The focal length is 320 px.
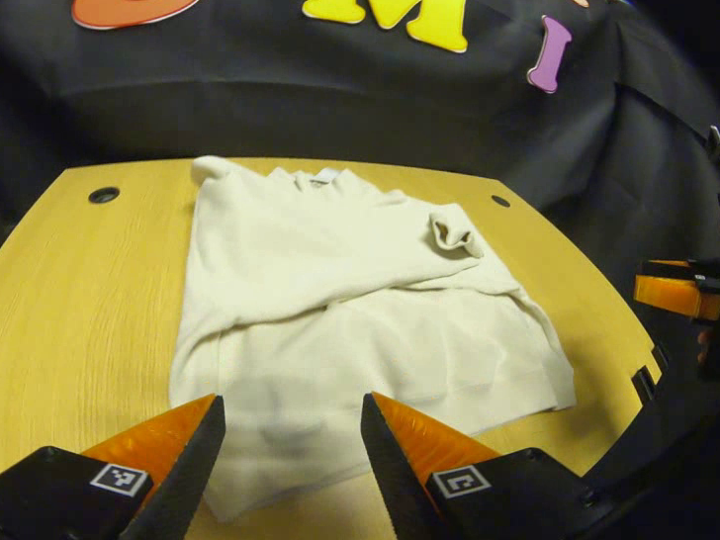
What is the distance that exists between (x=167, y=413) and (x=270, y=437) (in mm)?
85

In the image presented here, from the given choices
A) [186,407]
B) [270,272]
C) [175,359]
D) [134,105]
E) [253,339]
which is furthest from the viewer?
[134,105]

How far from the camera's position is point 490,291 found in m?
0.339

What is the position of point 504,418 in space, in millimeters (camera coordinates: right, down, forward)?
(131, 142, 224)

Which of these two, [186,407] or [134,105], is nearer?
[186,407]

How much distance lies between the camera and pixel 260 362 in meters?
0.201

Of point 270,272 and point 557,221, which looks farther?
point 557,221

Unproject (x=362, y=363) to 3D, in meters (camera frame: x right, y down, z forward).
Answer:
(0.004, 0.078, 0.225)

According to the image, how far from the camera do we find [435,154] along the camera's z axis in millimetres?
666

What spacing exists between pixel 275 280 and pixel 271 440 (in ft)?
0.496

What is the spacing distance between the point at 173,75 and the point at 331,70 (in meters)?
0.277

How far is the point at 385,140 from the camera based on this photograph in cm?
60.8

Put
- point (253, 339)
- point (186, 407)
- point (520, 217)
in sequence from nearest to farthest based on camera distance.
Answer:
point (186, 407) → point (253, 339) → point (520, 217)

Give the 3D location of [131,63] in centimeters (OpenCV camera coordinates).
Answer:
(-35.3, -39.9, 30.8)

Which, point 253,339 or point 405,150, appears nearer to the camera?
point 253,339

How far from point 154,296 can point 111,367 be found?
89mm

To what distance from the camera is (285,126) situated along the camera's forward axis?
51.1cm

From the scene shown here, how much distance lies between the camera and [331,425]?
0.185m

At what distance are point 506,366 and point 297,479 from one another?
21.2 cm

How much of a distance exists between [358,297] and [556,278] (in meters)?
0.377

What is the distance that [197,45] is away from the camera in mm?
340

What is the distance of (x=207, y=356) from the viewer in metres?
0.201

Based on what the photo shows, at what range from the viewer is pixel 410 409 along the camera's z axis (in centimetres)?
12.9
